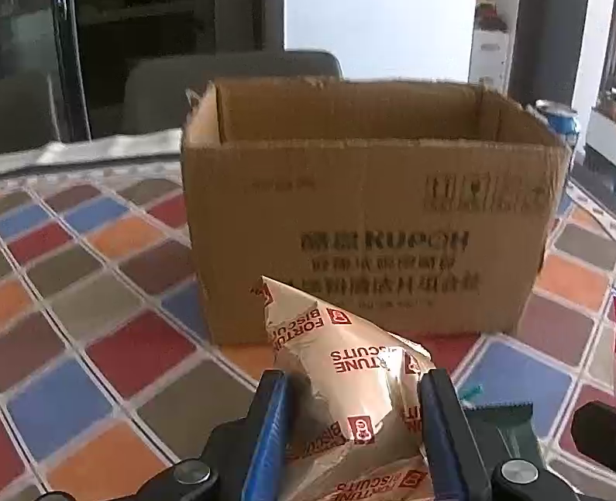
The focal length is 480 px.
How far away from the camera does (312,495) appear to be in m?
0.108

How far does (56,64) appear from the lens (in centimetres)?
140.5

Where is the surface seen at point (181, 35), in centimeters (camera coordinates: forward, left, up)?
(299.3, 90.0, 148.3)

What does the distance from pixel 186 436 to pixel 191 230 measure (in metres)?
0.122

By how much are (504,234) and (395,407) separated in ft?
0.662

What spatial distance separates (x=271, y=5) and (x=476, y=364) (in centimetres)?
127.5

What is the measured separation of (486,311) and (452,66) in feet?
4.296

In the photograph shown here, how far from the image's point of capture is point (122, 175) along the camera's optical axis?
588 mm

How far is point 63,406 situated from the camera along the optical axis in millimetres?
280

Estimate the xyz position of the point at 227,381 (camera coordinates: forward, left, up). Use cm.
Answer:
(30.3, 5.4, -8.6)

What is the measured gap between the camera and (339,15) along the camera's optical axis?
4.270 feet

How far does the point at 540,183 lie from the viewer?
257mm

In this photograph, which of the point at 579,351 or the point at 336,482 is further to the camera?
the point at 579,351

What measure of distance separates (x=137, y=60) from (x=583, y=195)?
324.9 centimetres

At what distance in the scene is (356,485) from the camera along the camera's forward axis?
0.110m

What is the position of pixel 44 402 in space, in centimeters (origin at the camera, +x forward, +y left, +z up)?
(28.2, 18.5, -10.3)

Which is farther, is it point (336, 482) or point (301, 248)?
point (301, 248)

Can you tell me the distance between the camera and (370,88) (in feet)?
1.202

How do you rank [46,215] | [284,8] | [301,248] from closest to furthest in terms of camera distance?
1. [301,248]
2. [46,215]
3. [284,8]

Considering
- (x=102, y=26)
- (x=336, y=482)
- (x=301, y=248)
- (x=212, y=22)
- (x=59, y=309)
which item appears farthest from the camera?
(x=102, y=26)

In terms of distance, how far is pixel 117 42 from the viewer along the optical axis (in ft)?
9.778

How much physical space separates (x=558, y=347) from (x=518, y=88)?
11.474 feet

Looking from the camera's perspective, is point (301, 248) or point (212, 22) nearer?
point (301, 248)
